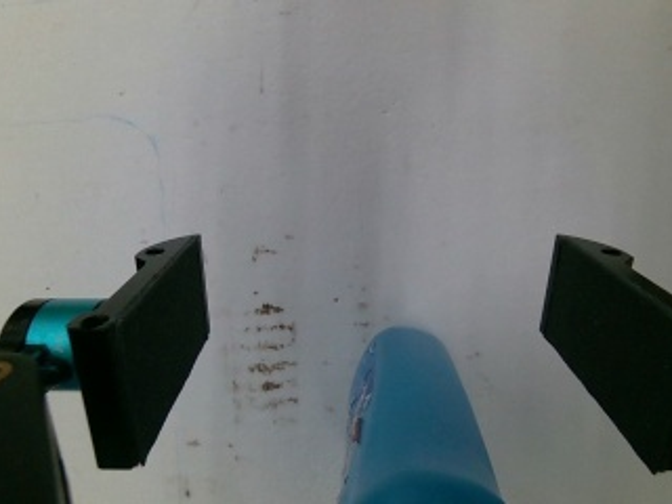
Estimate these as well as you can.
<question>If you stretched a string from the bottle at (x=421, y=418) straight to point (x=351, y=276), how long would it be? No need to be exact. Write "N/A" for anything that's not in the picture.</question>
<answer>127 mm</answer>
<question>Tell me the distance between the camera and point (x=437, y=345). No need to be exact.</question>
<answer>234 mm</answer>
